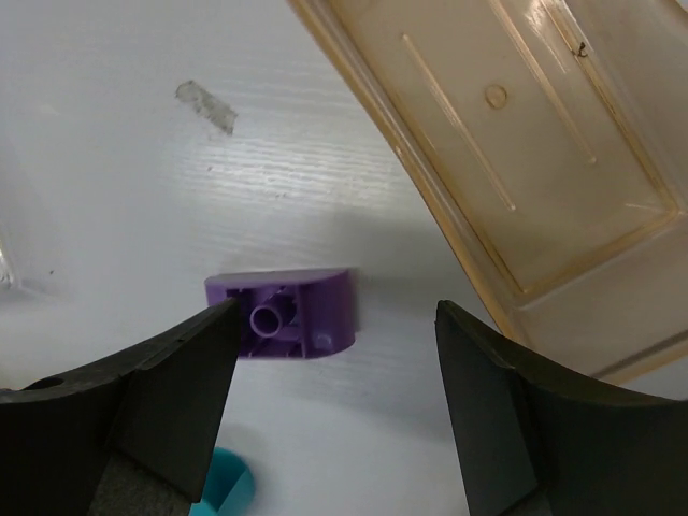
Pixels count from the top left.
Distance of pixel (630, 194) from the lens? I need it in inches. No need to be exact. 6
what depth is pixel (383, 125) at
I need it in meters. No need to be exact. 0.16
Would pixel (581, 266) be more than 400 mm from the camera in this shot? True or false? false
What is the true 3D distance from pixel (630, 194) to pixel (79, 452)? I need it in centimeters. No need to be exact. 18
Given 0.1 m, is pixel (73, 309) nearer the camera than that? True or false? false
